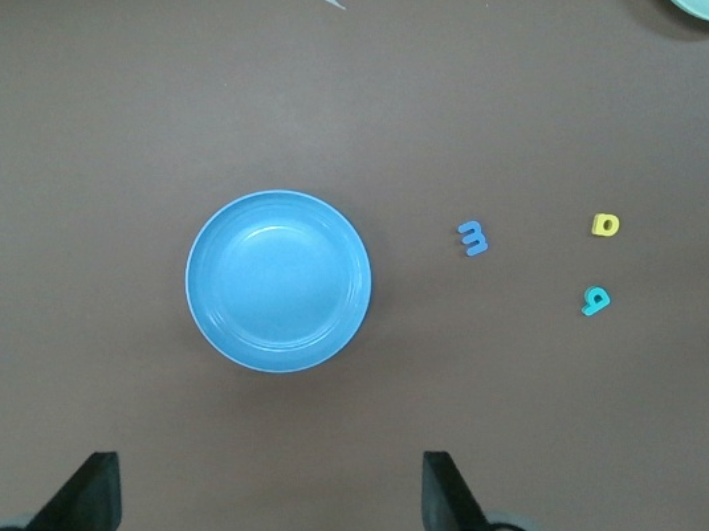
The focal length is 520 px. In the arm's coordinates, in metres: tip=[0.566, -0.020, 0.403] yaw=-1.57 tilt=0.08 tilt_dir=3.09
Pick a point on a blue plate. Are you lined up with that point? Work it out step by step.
Blue plate: at (278, 270)
Going straight down, the gripper lands at: (297, 265)
Error right in the picture ≈ -0.020 m
Error up in the picture ≈ -0.005 m
Picture right, in the arm's axes = (cos(yaw), sin(yaw)) = (cos(-1.57), sin(-1.57)) = (0.001, -1.000)
Picture up, in the arm's axes = (-sin(yaw), cos(yaw)) = (1.000, 0.001)
Move = error right × picture right + error up × picture up = -0.020 × (0.001, -1.000) + (-0.005) × (1.000, 0.001) = (-0.005, 0.020) m
Goal = tip + move = (0.566, -0.020) + (-0.005, 0.020) = (0.561, 0.000) m
Length of the move = √((-0.005)² + 0.020²) = 0.021 m
Lined up (within 0.02 m)? 0.021 ≥ 0.02, so no
